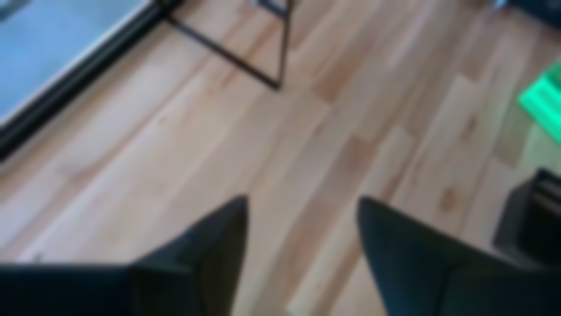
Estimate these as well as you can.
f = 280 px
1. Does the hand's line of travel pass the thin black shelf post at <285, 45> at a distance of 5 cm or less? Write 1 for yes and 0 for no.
0
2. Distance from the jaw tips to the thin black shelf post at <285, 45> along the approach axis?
24.0 cm
